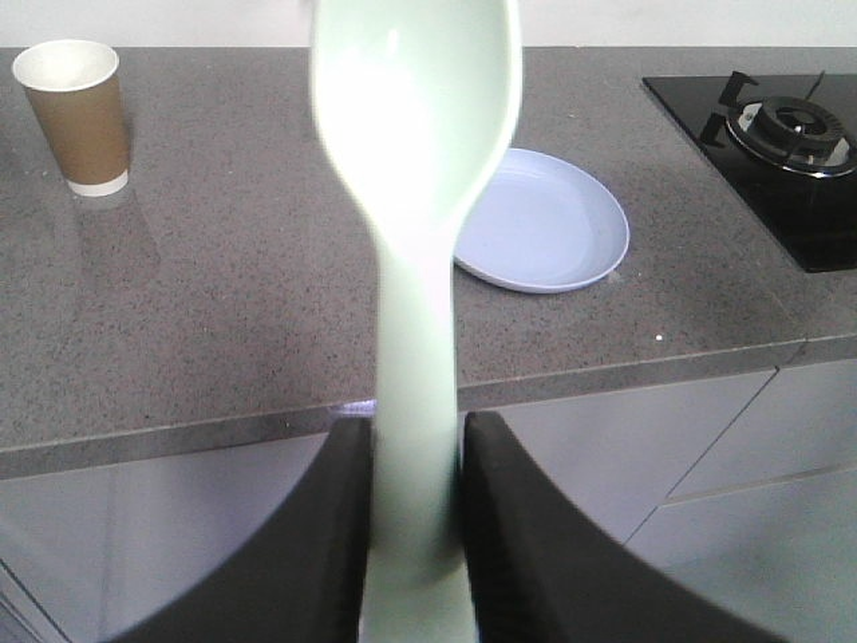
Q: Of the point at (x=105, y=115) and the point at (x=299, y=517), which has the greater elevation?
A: point at (x=299, y=517)
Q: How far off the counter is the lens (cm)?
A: 46.5
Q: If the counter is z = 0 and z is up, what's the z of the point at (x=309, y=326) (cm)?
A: 0.0
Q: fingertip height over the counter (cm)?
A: 35.7
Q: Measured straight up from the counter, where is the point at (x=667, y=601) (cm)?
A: 40.1
